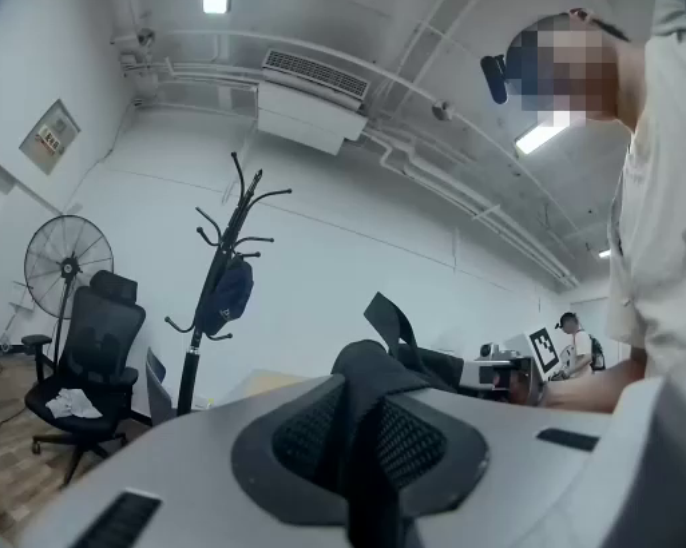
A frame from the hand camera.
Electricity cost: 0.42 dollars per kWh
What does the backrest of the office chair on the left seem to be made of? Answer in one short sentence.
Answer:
It seems to be made of mesh fabric.
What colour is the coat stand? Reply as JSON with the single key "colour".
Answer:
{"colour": "black"}
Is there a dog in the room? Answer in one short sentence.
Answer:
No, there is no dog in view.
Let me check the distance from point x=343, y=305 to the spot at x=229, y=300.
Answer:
~1.23 metres.
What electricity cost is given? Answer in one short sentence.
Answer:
The electricity cost given is 0.42 dollars per kWh.
